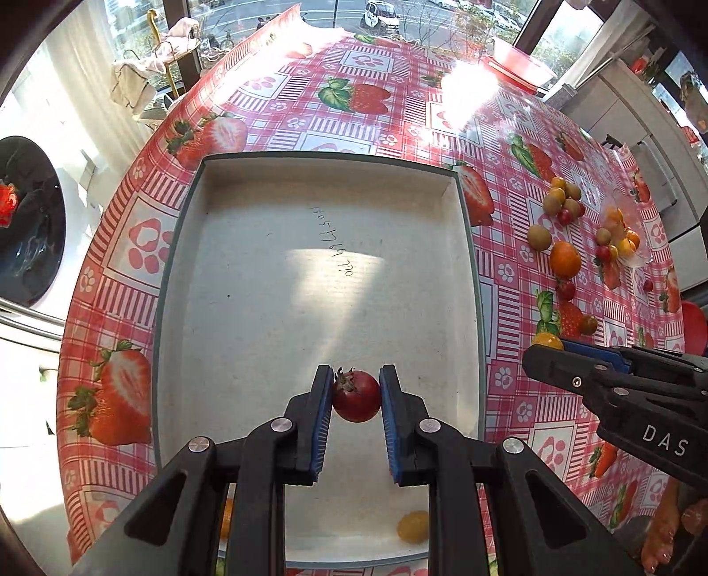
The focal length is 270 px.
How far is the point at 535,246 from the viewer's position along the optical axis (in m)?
0.228

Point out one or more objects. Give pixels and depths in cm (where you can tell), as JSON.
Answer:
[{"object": "washing machine", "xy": [27, 222]}, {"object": "red container", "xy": [520, 67]}, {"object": "red cherry tomato", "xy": [356, 397], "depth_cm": 10.7}, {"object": "grey box", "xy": [470, 248], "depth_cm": 18.7}, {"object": "yellow tomato", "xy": [413, 526], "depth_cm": 14.3}]

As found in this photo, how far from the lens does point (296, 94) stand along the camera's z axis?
252 millimetres

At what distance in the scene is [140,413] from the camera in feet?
0.484

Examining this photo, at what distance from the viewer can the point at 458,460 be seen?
63mm

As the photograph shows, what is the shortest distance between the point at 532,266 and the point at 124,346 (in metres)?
0.369

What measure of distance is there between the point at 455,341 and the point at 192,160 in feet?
0.910

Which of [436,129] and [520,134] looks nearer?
[436,129]

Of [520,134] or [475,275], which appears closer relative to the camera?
[475,275]

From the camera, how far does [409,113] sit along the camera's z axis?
0.266 m

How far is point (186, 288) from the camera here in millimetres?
171

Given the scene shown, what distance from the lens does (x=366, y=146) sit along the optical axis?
0.240m

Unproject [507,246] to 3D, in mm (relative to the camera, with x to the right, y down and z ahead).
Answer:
(146, -54, 232)

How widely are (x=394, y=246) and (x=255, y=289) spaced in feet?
0.357

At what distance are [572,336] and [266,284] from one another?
0.966 feet

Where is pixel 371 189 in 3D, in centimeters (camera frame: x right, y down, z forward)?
(1.2, -9.5, 21.6)

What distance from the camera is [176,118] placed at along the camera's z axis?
163mm

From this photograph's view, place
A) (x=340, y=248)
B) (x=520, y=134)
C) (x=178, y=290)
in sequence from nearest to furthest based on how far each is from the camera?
(x=178, y=290)
(x=340, y=248)
(x=520, y=134)
